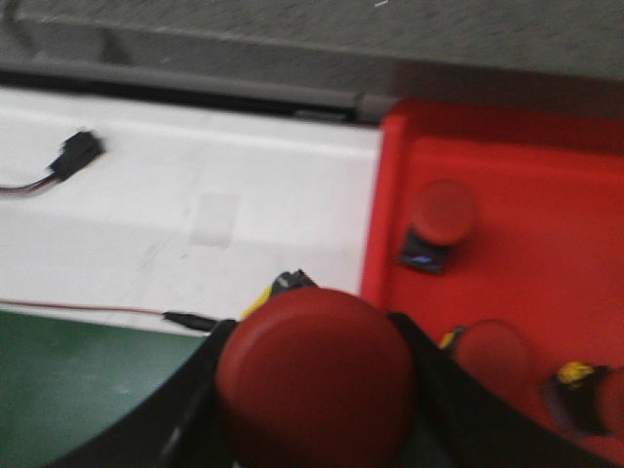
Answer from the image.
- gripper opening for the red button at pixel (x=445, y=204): 3.4 cm.
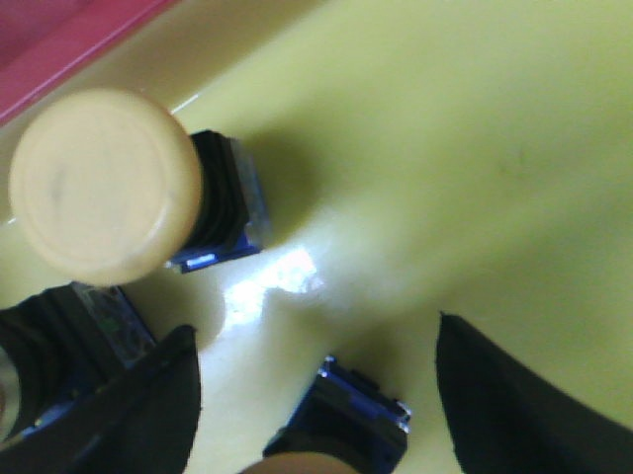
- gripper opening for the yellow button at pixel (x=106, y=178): 3.7 cm.
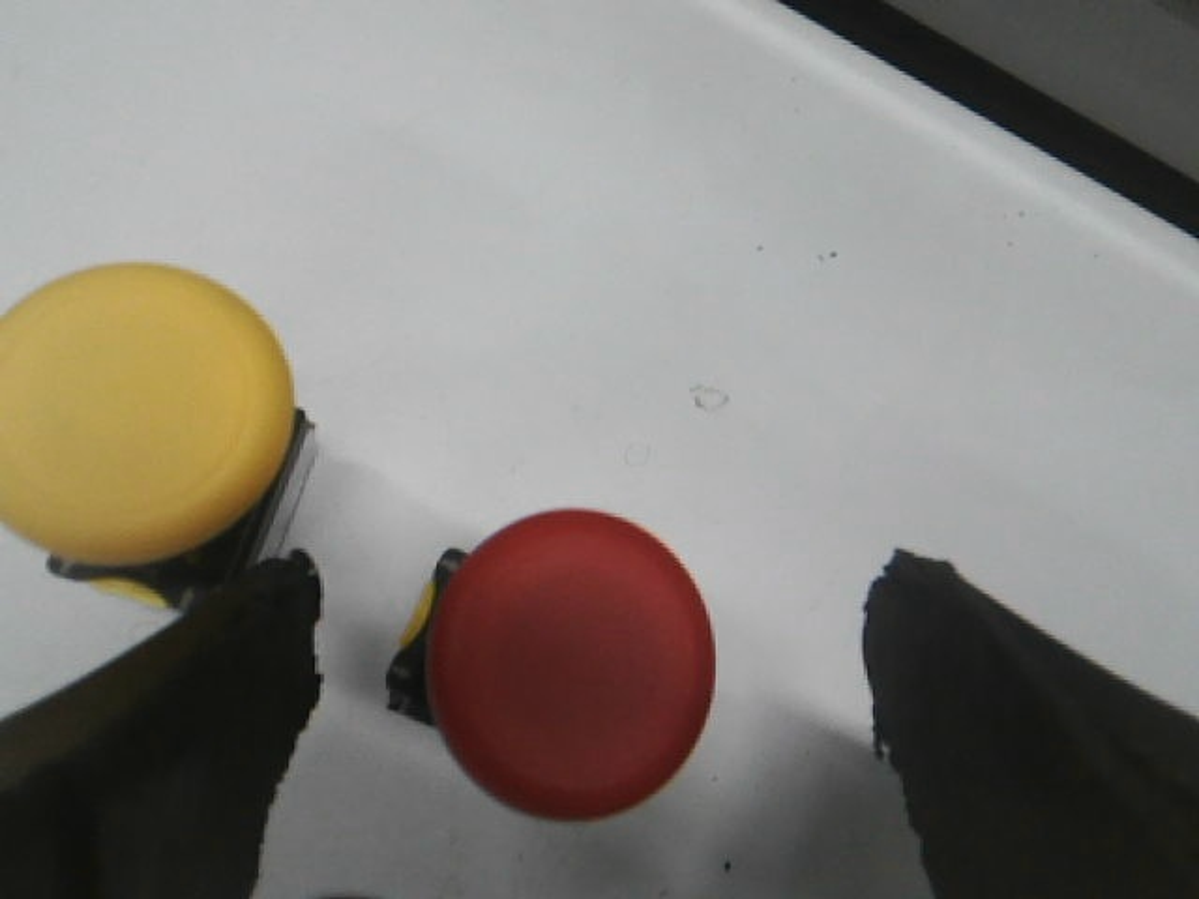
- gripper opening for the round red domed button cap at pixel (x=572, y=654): 3.8 cm.
